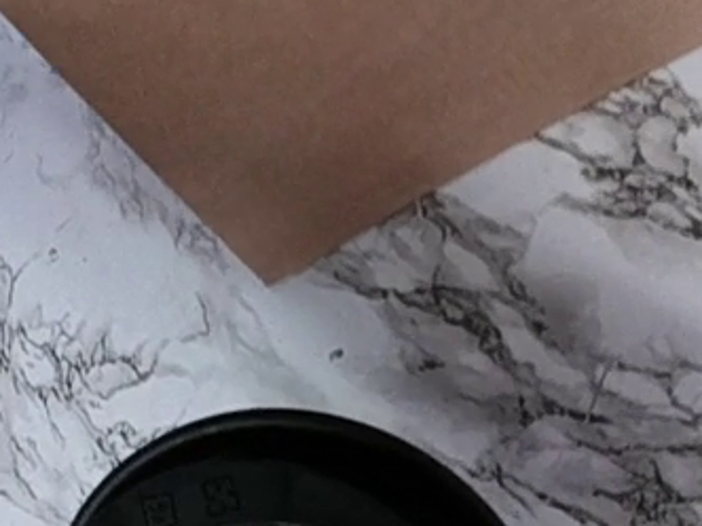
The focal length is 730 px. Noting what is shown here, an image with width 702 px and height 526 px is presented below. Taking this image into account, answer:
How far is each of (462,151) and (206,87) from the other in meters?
0.095

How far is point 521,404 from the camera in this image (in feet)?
0.701

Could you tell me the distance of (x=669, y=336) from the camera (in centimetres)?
20.7

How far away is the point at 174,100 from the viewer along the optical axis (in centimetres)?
18.6

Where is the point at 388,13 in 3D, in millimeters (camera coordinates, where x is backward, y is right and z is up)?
(-191, 9, 68)

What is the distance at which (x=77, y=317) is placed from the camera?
0.929 feet

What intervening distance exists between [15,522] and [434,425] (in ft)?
0.557

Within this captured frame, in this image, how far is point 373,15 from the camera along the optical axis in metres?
0.190

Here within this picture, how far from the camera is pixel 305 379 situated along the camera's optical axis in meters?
0.240

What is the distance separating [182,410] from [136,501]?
0.485 feet

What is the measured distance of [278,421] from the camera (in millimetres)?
105

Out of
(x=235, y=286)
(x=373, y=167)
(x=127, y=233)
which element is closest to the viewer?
(x=373, y=167)

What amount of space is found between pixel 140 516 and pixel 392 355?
0.453ft

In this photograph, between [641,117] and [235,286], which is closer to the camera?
[641,117]

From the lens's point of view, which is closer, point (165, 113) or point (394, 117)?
point (165, 113)

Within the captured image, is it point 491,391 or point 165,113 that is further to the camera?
point 491,391

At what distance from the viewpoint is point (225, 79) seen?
188mm

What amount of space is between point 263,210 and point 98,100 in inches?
2.74

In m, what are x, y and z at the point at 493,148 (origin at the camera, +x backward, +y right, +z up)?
(-0.249, 0.049, 0.040)

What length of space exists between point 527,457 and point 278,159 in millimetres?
115

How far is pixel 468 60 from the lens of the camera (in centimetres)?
21.5

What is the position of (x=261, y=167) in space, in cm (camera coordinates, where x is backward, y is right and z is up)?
(-21.6, -2.7, 2.8)

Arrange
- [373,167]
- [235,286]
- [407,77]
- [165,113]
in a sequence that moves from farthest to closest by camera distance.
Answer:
[235,286] → [373,167] → [407,77] → [165,113]
